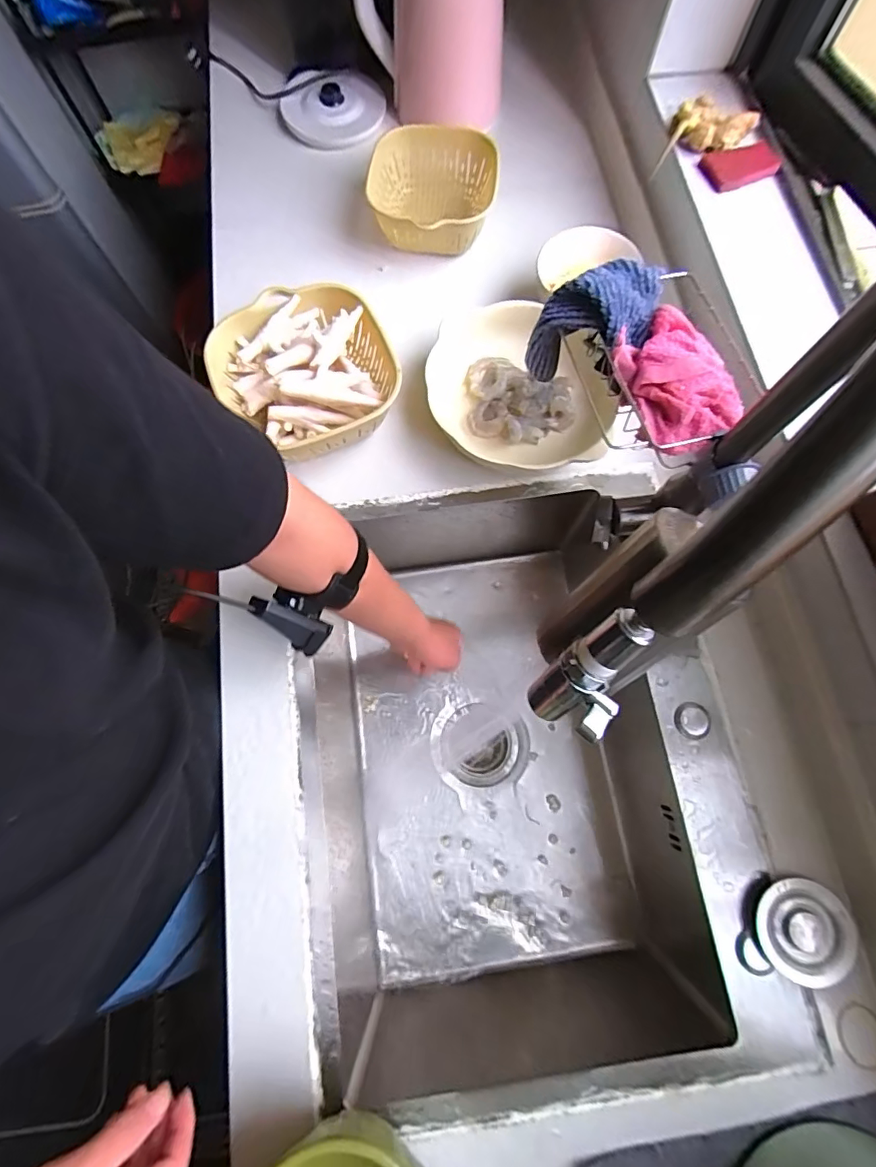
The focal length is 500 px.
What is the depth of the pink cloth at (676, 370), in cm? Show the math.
Edge pixels: (656, 310), (723, 435)
Actual size ≈ 12.5 cm
Size in the image = √((723 - 656)² + (435 - 310)²) = 142 px
Depth = focal length × actual size / size in the image = 500 × 12.5 / 142 = 44.0 cm
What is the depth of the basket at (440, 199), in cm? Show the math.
Edge pixels: (365, 185), (498, 185)
Actual size ≈ 18.5 cm
Size in the image = 498 - 365 = 133 px
Depth = focal length × actual size / size in the image = 500 × 18.5 / 133 = 69.5 cm
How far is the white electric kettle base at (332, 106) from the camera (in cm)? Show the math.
Edge pixels: (277, 109), (386, 109)
Actual size ≈ 16.6 cm
Size in the image = 386 - 277 = 109 px
Depth = focal length × actual size / size in the image = 500 × 16.6 / 109 = 76.1 cm
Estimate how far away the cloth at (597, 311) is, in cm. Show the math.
Edge pixels: (527, 342), (662, 292)
Actual size ≈ 14.1 cm
Size in the image = √((662 - 527)² + (342 - 292)²) = 144 px
Depth = focal length × actual size / size in the image = 500 × 14.1 / 144 = 49.0 cm
